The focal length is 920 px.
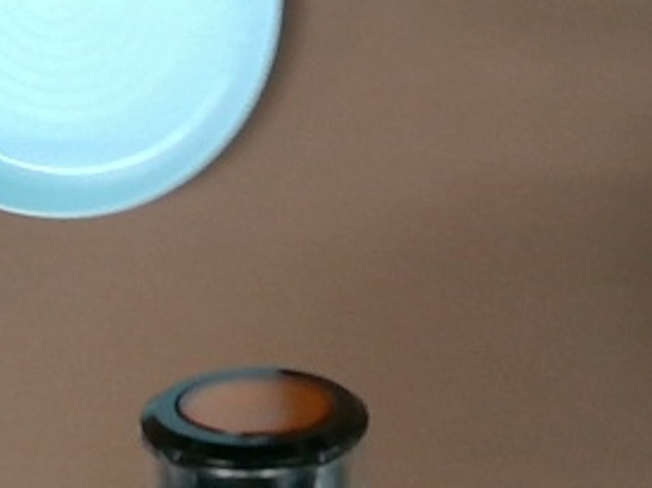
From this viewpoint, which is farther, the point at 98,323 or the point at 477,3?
the point at 98,323

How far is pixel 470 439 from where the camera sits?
428mm

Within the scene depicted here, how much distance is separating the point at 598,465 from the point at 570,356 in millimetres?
59

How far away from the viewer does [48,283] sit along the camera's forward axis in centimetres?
40.8

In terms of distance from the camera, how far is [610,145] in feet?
1.244

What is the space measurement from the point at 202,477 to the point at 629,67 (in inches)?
11.63

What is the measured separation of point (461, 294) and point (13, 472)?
0.232 metres

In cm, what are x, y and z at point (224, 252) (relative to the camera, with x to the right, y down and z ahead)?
(-4.5, 0.4, 40.0)

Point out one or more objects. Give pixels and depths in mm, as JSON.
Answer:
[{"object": "orange switch", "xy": [250, 448], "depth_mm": 128}]

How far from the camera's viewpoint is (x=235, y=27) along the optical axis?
1.167ft

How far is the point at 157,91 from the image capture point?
1.211ft

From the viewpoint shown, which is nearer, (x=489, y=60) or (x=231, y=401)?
(x=231, y=401)

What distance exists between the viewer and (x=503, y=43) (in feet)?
1.201

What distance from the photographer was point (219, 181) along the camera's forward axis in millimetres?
389

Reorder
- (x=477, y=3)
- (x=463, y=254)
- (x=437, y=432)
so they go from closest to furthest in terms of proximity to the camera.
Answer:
(x=477, y=3) → (x=463, y=254) → (x=437, y=432)

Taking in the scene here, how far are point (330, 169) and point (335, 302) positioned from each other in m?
0.061

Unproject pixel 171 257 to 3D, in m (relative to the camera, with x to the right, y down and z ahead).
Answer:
(-0.068, 0.006, 0.401)

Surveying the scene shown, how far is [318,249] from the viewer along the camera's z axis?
398 millimetres
